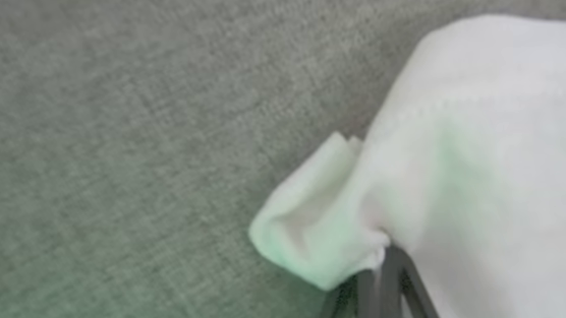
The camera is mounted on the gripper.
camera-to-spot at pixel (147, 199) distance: 105 mm
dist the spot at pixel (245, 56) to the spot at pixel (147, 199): 36 mm
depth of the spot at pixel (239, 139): 108 mm
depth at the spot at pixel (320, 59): 111 mm
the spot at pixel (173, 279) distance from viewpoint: 104 mm
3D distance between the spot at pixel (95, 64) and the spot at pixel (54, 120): 13 mm
